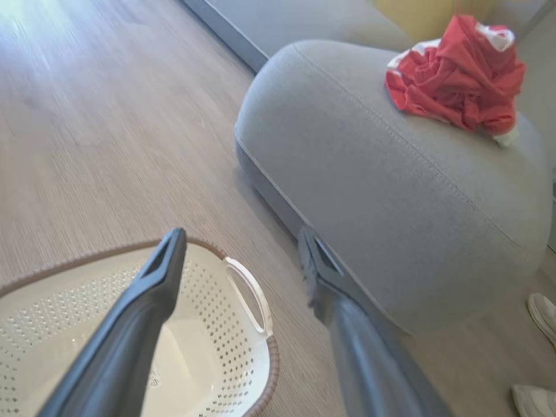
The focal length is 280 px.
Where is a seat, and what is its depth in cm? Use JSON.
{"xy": [405, 190], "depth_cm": 41.7}
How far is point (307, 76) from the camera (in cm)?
48.3
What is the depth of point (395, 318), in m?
0.478
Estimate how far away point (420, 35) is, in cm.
107.9
